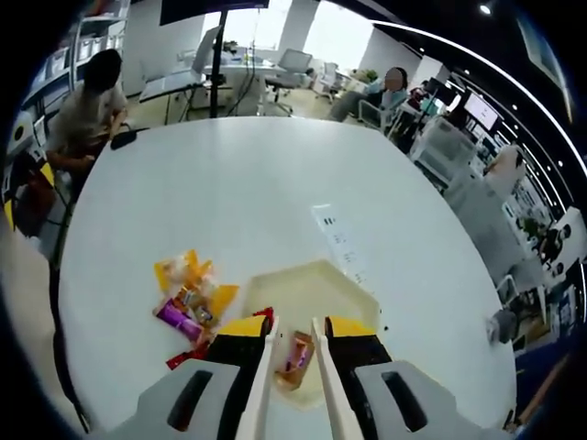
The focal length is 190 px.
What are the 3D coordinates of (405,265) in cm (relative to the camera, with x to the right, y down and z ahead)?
(23.2, 8.6, 36.3)

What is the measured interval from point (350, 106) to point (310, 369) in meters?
2.37

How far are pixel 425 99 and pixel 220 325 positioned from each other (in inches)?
161.72

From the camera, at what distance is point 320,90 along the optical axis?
344.7 centimetres

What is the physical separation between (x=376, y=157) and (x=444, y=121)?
129.0 cm

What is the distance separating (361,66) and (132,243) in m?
5.43

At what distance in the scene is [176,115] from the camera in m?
1.89

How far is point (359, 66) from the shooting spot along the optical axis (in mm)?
3413

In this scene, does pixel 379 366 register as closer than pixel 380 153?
Yes

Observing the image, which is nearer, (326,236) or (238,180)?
(326,236)

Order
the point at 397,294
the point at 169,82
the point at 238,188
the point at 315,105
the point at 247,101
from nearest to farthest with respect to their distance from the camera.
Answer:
the point at 397,294, the point at 238,188, the point at 169,82, the point at 247,101, the point at 315,105

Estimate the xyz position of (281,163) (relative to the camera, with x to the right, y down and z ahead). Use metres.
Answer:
(-0.040, -0.151, 0.455)

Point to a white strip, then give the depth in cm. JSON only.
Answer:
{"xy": [335, 234], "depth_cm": 36.5}

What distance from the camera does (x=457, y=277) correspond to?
15.14 inches

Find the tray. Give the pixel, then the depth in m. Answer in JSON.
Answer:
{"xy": [316, 282], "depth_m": 0.285}

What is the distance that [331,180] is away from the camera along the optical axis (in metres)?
0.46

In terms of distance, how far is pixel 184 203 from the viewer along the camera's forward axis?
0.32 metres

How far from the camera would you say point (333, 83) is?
3109 mm

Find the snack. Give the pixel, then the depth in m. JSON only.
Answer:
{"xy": [297, 354], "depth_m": 0.202}

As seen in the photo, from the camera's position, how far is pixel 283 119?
629 millimetres
